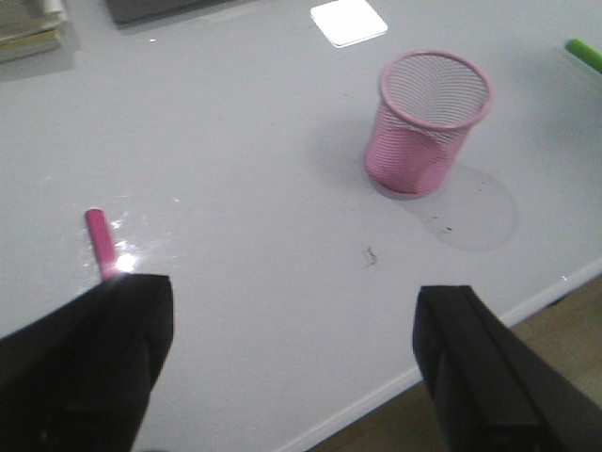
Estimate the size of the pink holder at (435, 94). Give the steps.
Physical size: about 12.6 cm
Edges: (376, 184), (457, 57)
Size in the image = sqrt((457 - 376)^2 + (184 - 57)^2) = 151 px
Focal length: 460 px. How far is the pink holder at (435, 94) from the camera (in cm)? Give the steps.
Depth = focal length * physical size / size in the image = 460 * 12.6 / 151 = 38.4 cm
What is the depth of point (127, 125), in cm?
46.3
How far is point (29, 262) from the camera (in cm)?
38.1
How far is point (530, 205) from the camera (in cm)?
42.6
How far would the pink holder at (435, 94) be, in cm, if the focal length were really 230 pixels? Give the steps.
Depth = focal length * physical size / size in the image = 230 * 12.6 / 151 = 19.2 cm
